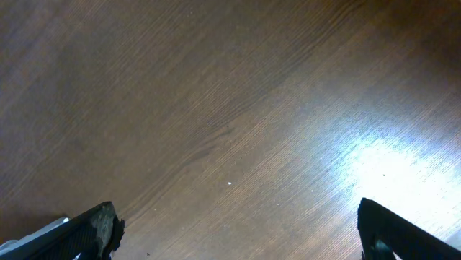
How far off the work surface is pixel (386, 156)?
It's 0.000 meters up.
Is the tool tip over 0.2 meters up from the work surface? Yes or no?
yes
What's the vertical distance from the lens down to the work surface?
It's 0.363 meters up.
